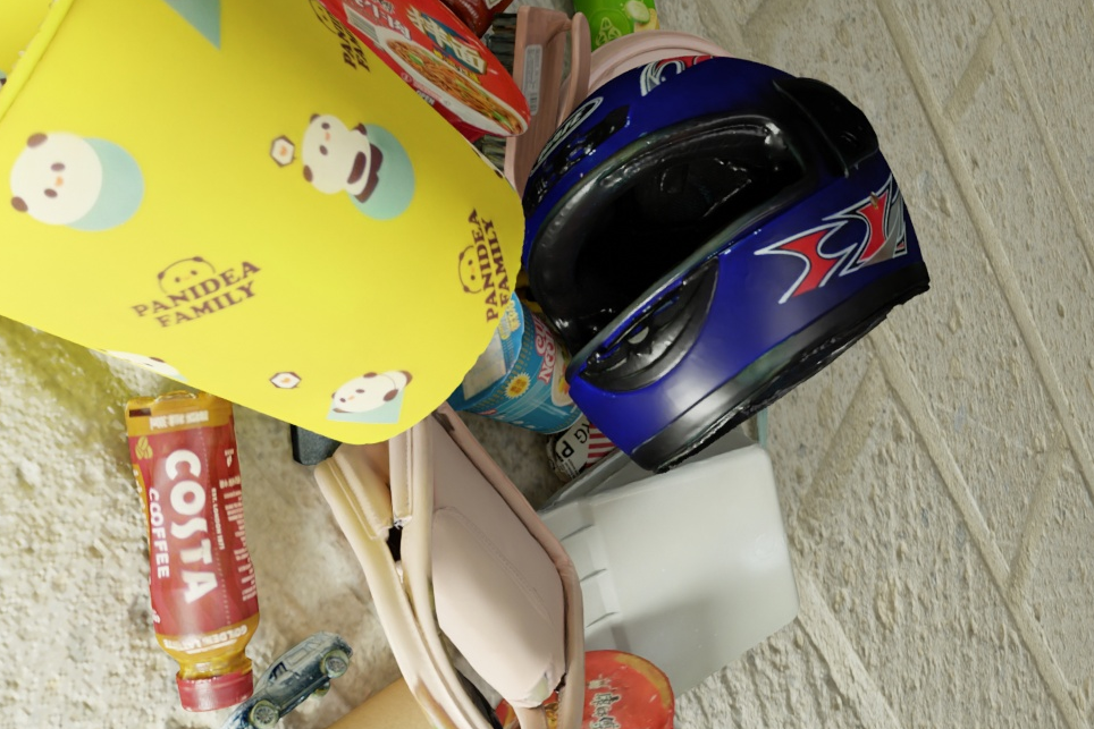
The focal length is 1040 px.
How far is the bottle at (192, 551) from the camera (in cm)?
58.3
